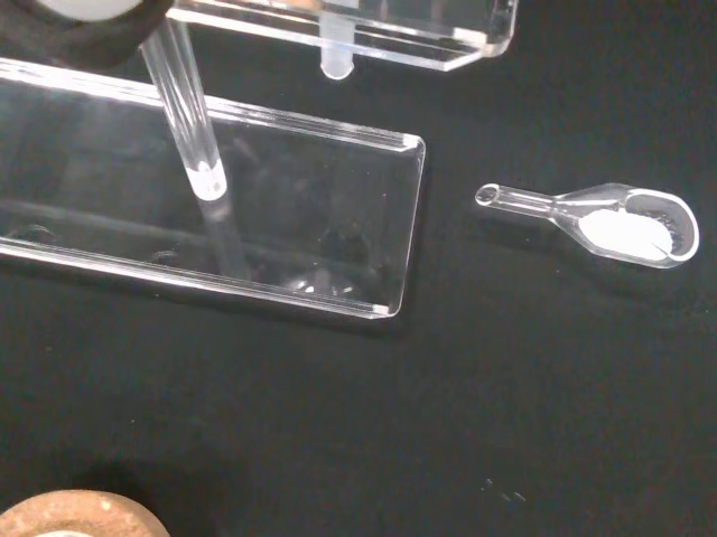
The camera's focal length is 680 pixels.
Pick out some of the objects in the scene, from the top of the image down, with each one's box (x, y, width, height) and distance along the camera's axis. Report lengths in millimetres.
- glass weighing funnel: [168, 0, 350, 78], 145 mm
- clear acrylic rack: [0, 59, 425, 260], 329 mm
- glass weighing funnel: [475, 183, 224, 85], 331 mm

